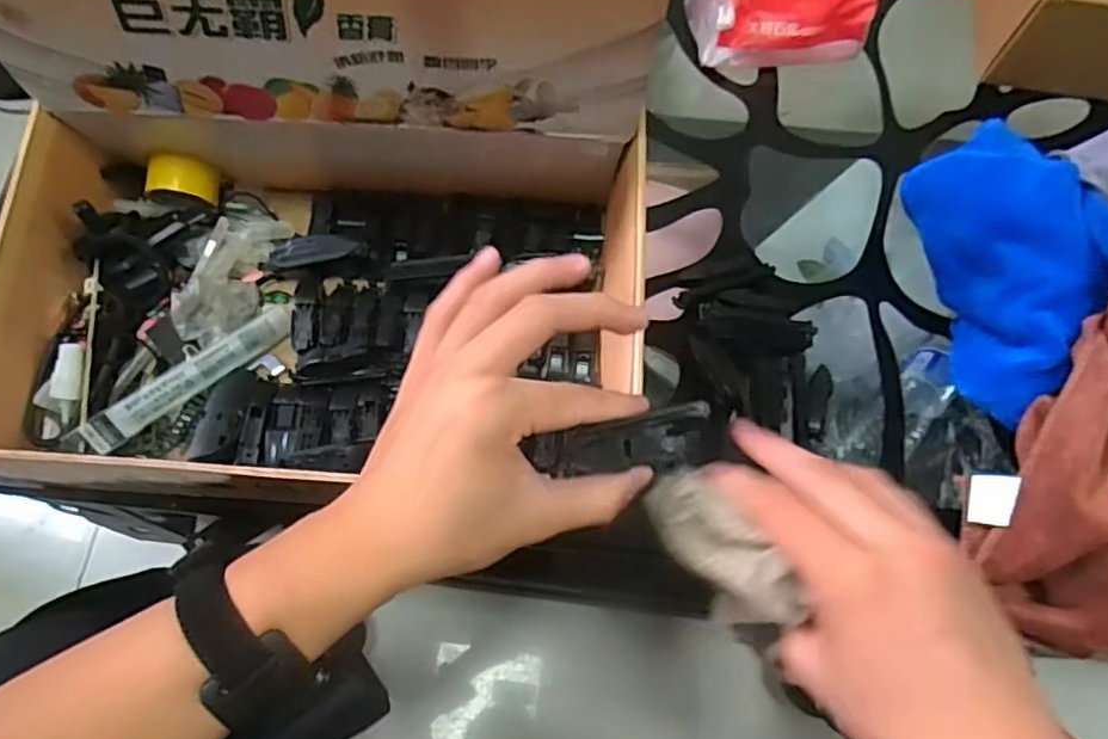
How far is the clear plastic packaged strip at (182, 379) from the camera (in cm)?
49.5
